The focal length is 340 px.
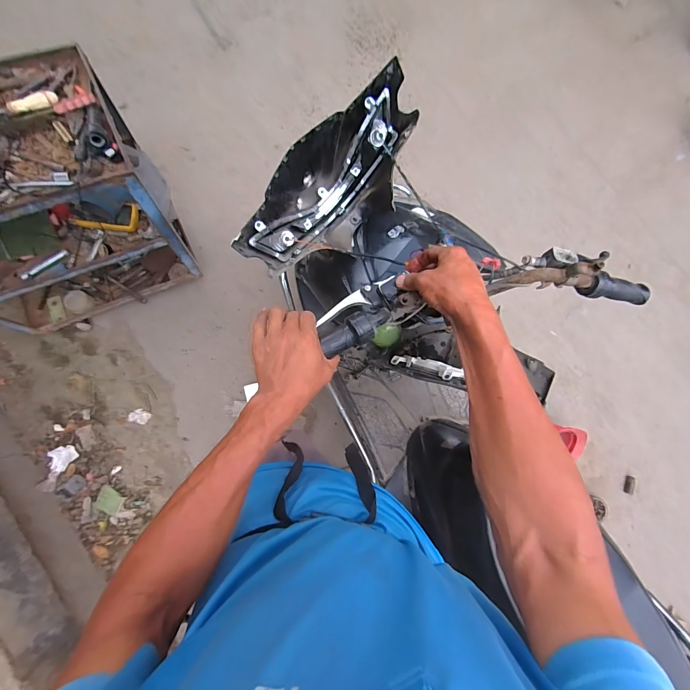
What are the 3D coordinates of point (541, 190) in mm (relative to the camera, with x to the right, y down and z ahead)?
(1035, -815, 1789)

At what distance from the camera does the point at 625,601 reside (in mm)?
707

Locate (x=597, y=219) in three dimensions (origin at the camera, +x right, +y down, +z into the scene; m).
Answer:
(1.295, -0.642, 1.742)

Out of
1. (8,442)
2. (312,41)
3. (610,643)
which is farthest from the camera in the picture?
(312,41)

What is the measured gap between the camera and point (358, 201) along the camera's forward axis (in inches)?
29.84

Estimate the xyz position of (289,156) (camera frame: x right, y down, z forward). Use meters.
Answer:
(-0.110, -0.375, 0.676)

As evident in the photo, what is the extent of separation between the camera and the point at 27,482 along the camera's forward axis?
1.266 meters

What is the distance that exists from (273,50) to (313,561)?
2.244 meters

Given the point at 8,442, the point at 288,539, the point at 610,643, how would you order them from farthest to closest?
the point at 8,442 → the point at 288,539 → the point at 610,643

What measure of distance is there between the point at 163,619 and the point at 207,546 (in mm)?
63

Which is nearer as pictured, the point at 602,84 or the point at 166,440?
the point at 166,440

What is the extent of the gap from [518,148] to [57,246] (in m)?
2.098

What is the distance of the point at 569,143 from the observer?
175.5 cm

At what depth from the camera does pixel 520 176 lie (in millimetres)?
1818

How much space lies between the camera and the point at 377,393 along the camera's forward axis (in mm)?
1135

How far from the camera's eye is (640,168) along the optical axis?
5.459 feet

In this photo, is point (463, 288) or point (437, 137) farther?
point (437, 137)

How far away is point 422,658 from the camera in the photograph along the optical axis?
0.707ft

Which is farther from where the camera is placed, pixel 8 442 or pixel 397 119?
pixel 8 442

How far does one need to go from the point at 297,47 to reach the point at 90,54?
0.954 meters

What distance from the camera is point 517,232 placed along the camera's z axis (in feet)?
6.146

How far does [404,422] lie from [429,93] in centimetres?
166.4

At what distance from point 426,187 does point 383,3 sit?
3.591ft
